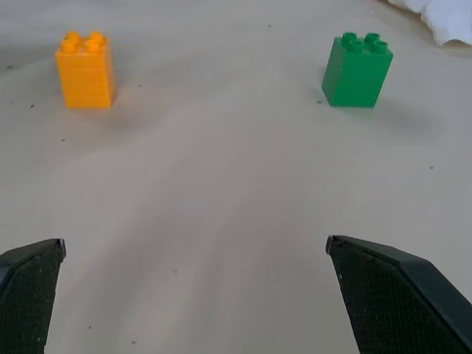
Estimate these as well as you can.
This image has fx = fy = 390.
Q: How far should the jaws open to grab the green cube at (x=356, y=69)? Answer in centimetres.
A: 4.1 centimeters.
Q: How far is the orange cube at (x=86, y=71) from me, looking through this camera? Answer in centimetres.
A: 25.0 centimeters.
